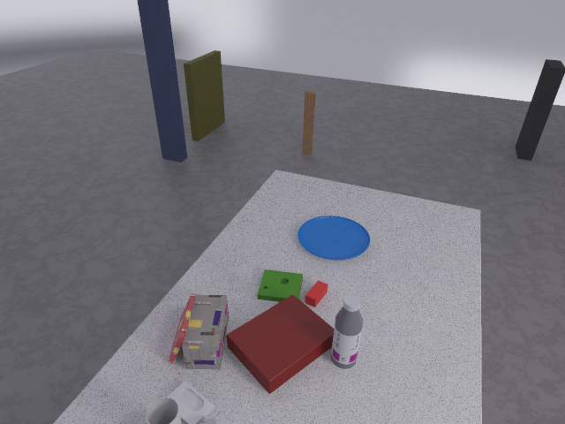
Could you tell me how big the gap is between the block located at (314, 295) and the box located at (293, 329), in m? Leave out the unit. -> 0.029
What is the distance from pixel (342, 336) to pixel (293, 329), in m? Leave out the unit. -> 0.120
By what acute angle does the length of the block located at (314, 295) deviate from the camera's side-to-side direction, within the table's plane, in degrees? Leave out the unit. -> 57
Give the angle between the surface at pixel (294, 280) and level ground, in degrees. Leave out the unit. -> 0
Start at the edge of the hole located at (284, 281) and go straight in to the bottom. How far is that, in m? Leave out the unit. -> 0.010
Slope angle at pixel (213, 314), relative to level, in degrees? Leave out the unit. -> 0
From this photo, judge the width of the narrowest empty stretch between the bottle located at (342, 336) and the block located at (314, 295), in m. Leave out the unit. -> 0.119
